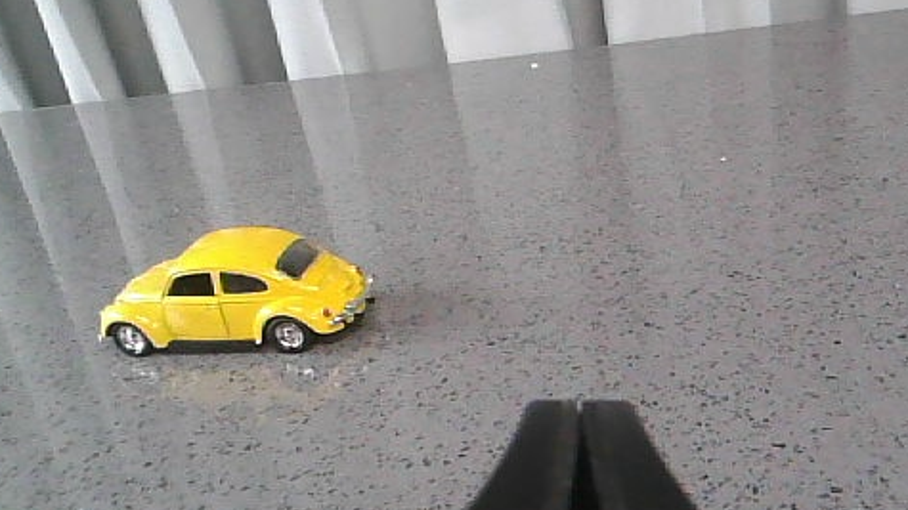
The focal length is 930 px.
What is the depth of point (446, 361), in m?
0.340
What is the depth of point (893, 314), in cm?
32.8
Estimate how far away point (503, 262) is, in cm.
40.3
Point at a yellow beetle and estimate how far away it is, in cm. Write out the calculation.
Location: (259, 283)
Opposite edges: (122, 293), (370, 287)
Apparent size = √((370 − 122)² + (293 − 287)²) = 248 px
True size ≈ 9.8 cm
Distance = focal length × true size / apparent size = 930 × 9.8 / 248 = 36.8 cm
